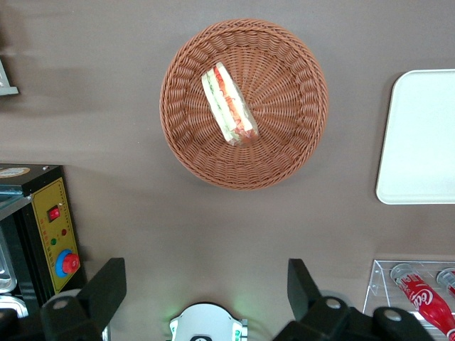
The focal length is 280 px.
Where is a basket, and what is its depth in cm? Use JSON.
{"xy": [285, 142], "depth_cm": 54.0}
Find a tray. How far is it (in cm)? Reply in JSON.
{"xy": [419, 134], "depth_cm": 53.6}
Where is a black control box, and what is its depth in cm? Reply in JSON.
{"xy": [43, 227], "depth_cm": 51.7}
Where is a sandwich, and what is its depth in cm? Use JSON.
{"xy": [229, 105], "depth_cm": 43.8}
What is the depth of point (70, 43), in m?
0.504
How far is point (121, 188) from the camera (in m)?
0.599
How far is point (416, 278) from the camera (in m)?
0.585
